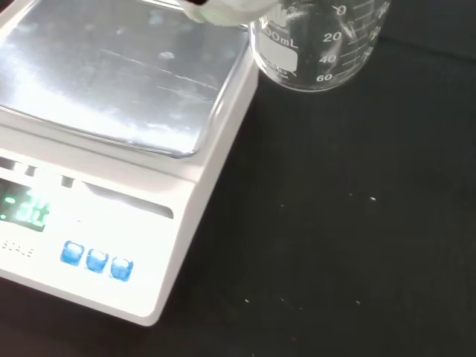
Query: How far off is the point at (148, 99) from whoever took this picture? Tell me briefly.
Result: The point at (148, 99) is at a depth of 31.5 cm.
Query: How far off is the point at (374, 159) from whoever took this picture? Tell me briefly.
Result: The point at (374, 159) is at a depth of 39.3 cm.
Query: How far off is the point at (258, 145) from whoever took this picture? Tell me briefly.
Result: The point at (258, 145) is at a depth of 39.3 cm.
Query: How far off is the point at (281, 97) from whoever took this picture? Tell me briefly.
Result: The point at (281, 97) is at a depth of 42.6 cm.
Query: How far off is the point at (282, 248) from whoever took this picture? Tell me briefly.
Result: The point at (282, 248) is at a depth of 34.0 cm.
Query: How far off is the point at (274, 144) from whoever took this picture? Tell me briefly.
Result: The point at (274, 144) is at a depth of 39.5 cm.
